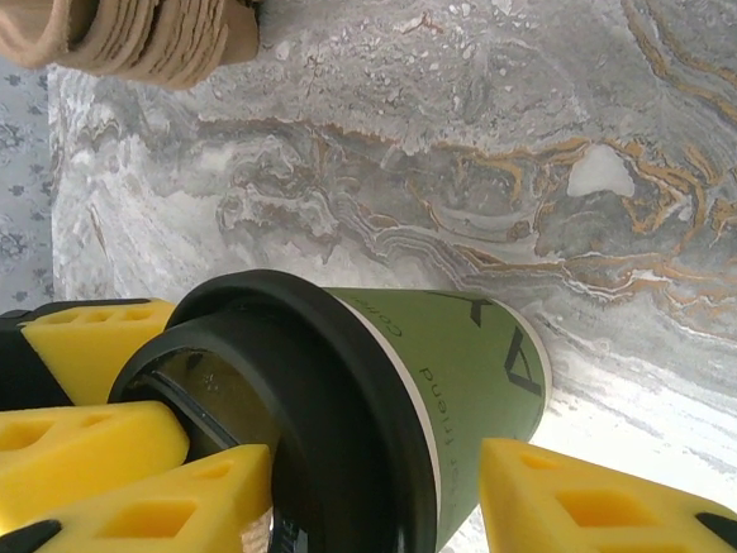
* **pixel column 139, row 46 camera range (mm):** 209
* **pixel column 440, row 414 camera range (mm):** 97
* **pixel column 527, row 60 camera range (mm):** 179
